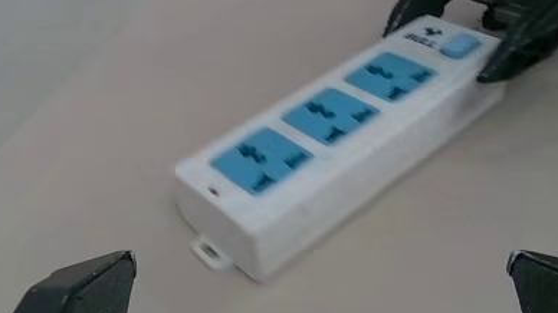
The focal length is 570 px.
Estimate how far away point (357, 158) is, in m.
0.250
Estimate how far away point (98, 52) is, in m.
0.404
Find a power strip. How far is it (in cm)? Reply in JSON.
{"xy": [282, 180], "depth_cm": 24.5}
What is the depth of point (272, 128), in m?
0.271
